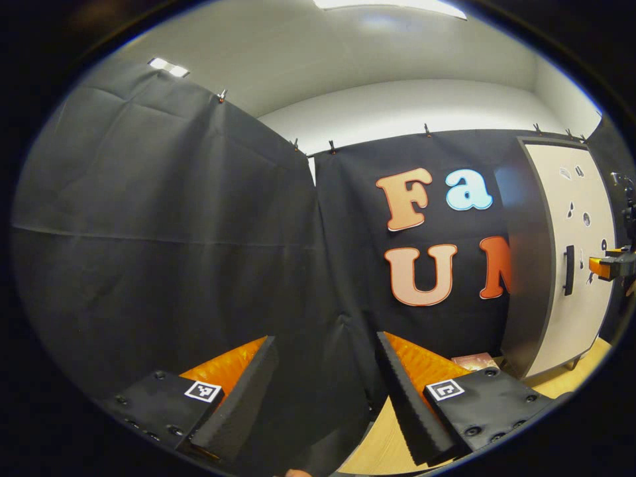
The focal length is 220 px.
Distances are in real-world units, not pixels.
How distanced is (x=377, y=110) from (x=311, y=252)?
1.434 metres

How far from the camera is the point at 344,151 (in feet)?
3.890

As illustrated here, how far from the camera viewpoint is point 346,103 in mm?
1574

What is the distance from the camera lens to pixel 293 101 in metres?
1.886

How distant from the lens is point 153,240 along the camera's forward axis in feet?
1.157

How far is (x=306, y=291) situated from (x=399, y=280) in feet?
1.494

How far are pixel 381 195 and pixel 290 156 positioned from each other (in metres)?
0.525

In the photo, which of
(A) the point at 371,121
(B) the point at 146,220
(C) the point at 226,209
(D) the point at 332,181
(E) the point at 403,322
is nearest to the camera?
(B) the point at 146,220

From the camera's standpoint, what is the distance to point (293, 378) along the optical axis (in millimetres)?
669

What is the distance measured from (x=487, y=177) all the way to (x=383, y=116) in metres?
1.055

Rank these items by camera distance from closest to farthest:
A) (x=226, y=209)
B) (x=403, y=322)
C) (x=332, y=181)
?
(x=226, y=209) → (x=403, y=322) → (x=332, y=181)

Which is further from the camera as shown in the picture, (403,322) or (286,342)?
(403,322)

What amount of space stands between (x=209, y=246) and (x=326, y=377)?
0.884 meters

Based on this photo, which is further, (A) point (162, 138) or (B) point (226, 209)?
(B) point (226, 209)

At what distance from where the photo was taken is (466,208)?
0.806 meters

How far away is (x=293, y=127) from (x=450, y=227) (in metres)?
1.794

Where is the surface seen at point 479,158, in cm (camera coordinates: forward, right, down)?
(77.1, 81.6, -46.8)

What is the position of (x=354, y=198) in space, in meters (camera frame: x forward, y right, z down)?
(1.116, 0.198, -0.247)

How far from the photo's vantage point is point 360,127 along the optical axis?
1487 millimetres

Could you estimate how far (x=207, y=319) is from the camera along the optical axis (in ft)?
1.475

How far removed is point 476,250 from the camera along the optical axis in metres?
0.758

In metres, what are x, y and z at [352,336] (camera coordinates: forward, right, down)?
(1.010, 0.182, 0.597)

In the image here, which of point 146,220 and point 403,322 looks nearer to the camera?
point 146,220
